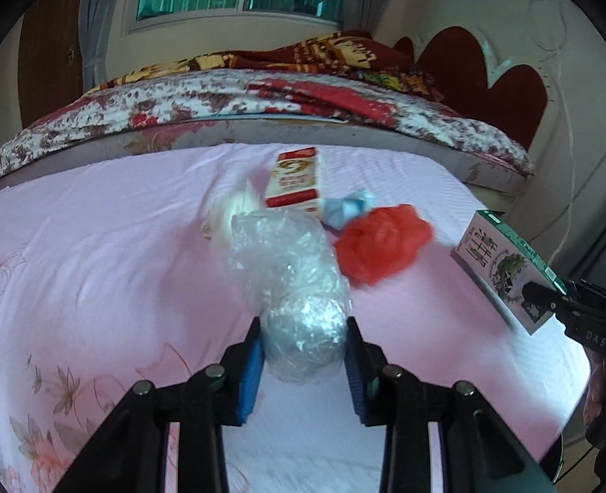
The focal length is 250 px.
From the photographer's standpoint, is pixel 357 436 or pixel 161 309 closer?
pixel 357 436

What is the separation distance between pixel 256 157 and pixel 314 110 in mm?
189

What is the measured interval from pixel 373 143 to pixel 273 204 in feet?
1.22

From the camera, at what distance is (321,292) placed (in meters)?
0.10

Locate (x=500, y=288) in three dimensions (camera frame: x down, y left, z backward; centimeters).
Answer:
(3.8, -19.3, -18.4)

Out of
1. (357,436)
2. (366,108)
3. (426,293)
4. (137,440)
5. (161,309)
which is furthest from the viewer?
(366,108)

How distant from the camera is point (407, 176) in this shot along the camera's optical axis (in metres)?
0.38

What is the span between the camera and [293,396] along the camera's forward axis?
0.429ft

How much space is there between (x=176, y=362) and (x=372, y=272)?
14.6 centimetres

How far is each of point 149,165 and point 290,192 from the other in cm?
25.1

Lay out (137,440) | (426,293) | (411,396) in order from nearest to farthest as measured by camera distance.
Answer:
(137,440), (411,396), (426,293)

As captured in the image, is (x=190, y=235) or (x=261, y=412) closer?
(x=261, y=412)

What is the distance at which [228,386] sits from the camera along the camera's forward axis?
0.07m

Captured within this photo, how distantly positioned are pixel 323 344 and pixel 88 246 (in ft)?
0.82

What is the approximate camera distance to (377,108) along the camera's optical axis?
474 mm

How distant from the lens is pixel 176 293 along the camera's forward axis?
17.1cm

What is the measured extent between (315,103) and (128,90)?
1.250ft

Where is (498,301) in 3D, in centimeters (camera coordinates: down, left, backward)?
(5.6, -21.3, -20.4)

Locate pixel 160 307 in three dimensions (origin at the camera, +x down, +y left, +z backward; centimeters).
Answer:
(4.4, 10.6, -16.0)

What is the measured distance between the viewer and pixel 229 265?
0.12 meters

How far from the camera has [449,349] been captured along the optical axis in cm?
16.3

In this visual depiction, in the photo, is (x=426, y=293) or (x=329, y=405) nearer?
(x=329, y=405)

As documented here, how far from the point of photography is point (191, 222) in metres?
0.23
